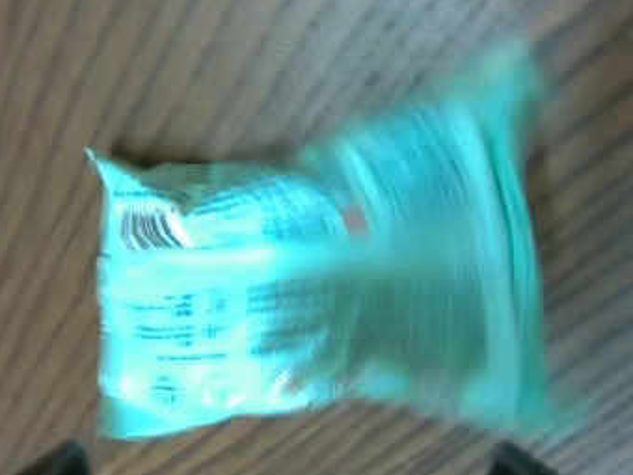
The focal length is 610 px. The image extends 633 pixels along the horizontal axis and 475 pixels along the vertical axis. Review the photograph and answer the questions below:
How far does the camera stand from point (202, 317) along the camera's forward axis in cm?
16.1

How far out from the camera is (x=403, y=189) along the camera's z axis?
15.5 cm

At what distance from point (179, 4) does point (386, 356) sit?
11.2 cm

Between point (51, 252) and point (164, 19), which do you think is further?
point (51, 252)

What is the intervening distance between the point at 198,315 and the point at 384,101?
0.244 ft

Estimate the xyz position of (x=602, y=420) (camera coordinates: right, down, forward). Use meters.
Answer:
(0.077, 0.049, 0.164)

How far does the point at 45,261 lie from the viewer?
0.678ft

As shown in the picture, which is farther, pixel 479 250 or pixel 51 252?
pixel 51 252

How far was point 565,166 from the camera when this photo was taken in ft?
0.487

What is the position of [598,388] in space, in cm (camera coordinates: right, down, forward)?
(7.4, 4.0, 16.2)

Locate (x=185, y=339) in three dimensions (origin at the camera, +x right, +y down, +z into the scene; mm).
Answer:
(-36, 28, 163)

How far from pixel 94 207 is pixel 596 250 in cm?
14.8

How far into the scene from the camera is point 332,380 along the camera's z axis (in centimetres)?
17.1

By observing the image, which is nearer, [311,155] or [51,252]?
[311,155]

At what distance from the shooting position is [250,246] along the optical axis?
0.155 m

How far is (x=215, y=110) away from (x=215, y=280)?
49 mm

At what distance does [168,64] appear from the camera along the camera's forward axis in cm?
17.0

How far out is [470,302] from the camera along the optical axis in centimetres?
16.1

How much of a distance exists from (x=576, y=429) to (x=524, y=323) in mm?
35

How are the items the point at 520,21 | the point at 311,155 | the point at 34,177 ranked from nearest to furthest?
the point at 520,21, the point at 311,155, the point at 34,177

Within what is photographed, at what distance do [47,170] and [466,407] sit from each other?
151 mm

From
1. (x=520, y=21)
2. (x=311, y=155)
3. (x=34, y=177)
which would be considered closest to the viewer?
(x=520, y=21)

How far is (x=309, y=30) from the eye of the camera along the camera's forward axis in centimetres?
15.6
